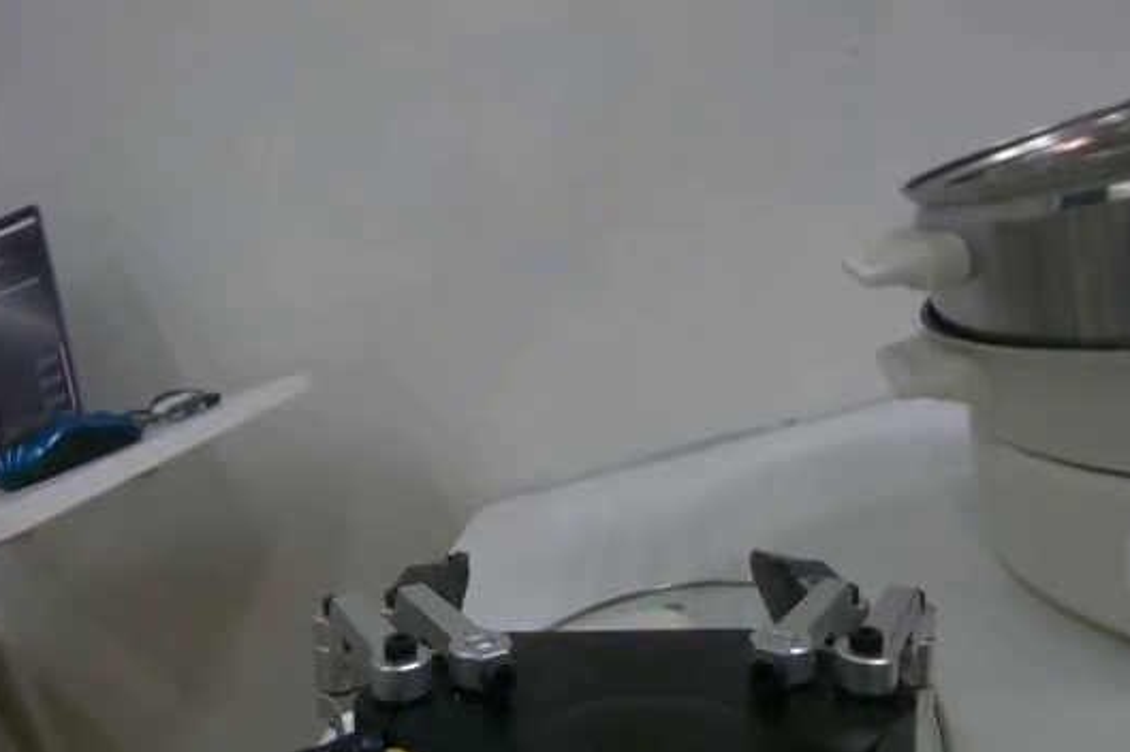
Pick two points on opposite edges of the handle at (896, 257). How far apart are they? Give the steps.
Real size ~ 5.6 cm
Endpoints: (855, 255), (968, 261)
Apparent size = sqrt((968 - 855)**2 + (261 - 255)**2) = 113 px
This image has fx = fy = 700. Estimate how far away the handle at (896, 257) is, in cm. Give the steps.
Depth = focal length * real size / apparent size = 700 * 5.6 / 113 = 34.7 cm
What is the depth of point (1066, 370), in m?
0.292
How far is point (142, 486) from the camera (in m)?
0.891
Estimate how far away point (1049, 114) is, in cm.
61.0
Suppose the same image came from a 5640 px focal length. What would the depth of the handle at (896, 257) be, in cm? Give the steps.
Depth = focal length * real size / apparent size = 5640 * 5.6 / 113 = 279.5 cm
